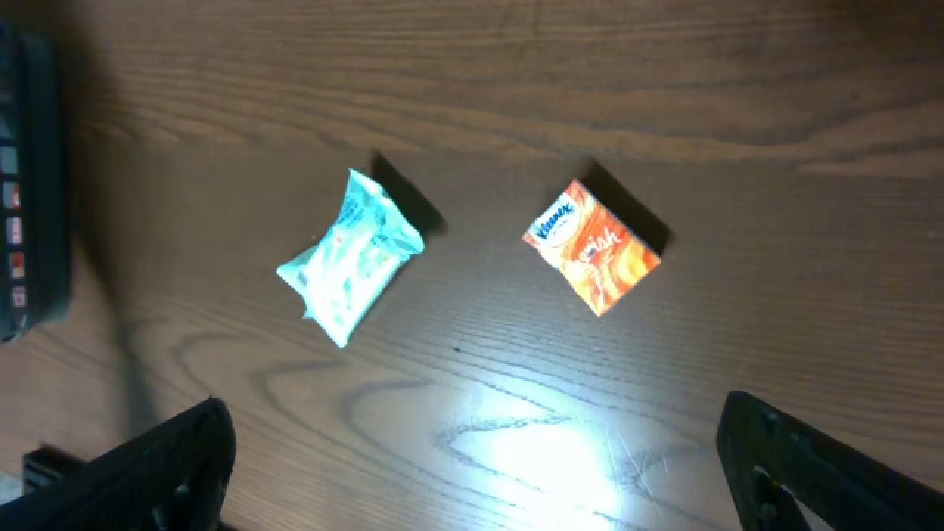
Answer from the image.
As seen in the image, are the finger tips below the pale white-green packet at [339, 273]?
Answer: yes
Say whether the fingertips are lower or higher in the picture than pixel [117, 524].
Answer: higher
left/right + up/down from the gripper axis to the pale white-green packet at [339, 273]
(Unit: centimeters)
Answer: left 10.0 / down 8.9
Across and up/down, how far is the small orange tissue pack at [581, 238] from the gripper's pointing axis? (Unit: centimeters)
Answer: right 6.9 / down 3.7
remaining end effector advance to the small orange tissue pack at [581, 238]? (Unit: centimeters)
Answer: 20.4
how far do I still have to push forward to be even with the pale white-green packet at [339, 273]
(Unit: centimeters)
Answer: 25.9
